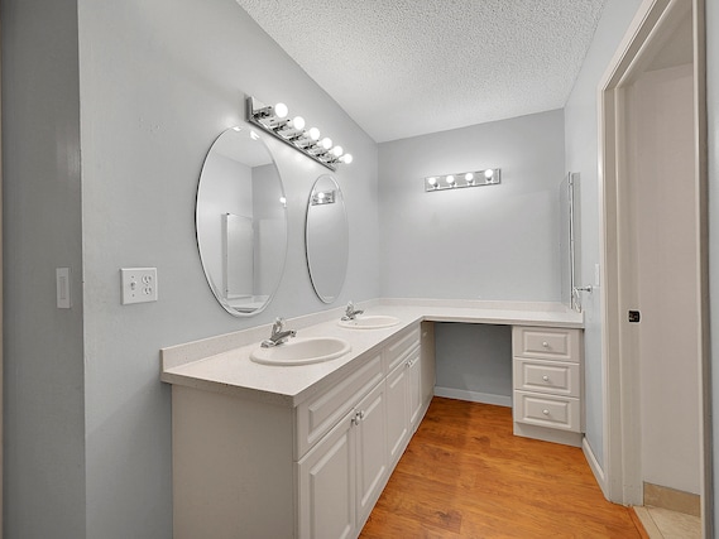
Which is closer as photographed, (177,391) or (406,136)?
(177,391)

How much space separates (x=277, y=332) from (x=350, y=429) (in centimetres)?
56

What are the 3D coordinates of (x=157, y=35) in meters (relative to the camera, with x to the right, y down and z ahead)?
(-0.74, -0.85, 1.19)

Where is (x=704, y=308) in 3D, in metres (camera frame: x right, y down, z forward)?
(0.87, 0.10, 0.87)

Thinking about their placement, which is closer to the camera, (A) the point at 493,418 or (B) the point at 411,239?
(A) the point at 493,418

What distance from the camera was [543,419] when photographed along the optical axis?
2.28m

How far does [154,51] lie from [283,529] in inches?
65.8

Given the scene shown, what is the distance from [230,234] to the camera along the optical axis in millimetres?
1512

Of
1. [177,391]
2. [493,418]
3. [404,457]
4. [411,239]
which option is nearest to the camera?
[177,391]

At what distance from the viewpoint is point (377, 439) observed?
5.26ft

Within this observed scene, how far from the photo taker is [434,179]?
3068 millimetres

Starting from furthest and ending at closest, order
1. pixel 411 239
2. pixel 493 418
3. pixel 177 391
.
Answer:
pixel 411 239 > pixel 493 418 > pixel 177 391

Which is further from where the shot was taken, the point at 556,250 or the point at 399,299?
the point at 399,299

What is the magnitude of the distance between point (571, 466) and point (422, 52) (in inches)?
101

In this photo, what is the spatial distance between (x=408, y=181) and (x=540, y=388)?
2.03m

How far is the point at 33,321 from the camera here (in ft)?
3.53

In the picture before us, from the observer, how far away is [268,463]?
1.04 metres

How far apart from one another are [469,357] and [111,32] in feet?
10.0

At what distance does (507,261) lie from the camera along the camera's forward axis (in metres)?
2.86

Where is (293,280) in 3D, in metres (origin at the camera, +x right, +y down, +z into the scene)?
(-0.39, 0.07, 1.97)

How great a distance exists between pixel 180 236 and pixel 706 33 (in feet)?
5.47

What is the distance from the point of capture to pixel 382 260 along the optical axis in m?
3.31

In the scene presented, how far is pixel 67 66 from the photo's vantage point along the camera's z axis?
989 millimetres
